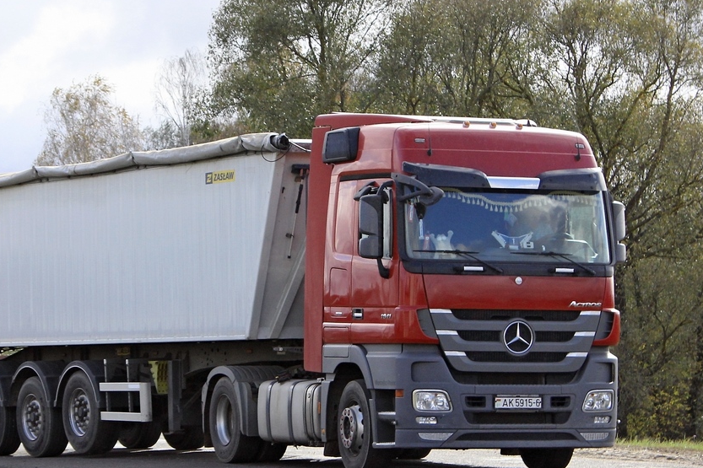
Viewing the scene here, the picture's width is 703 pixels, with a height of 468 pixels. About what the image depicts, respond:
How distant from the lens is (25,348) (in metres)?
20.1

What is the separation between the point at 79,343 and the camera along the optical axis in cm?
1832

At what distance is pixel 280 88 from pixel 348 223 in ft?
82.4

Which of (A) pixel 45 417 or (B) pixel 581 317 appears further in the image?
(A) pixel 45 417

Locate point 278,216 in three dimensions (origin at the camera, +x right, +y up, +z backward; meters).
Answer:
(-0.79, 0.19, -15.04)

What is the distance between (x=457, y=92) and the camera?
128ft

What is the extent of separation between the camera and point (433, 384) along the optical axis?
13.1 metres

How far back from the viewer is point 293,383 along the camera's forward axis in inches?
587

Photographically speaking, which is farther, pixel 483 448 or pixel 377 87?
pixel 377 87

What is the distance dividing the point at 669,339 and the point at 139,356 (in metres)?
22.7

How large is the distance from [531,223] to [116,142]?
51.1 m

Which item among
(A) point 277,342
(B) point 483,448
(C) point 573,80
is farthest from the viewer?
(C) point 573,80

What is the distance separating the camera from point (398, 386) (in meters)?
13.1

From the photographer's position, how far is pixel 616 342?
14.0 meters

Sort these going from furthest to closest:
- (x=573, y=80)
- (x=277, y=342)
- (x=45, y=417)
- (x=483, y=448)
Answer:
(x=573, y=80) > (x=45, y=417) > (x=277, y=342) > (x=483, y=448)

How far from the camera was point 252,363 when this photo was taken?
15968 mm

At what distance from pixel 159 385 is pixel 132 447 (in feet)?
8.01

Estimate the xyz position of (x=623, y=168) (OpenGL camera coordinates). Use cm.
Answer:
(736, 178, -3763)

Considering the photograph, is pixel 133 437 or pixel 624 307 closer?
pixel 133 437

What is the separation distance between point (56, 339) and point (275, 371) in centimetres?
449

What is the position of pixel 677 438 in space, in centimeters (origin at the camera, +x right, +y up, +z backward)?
(845, -532, -3624)

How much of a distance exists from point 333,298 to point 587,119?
957 inches

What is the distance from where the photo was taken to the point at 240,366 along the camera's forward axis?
15967 millimetres
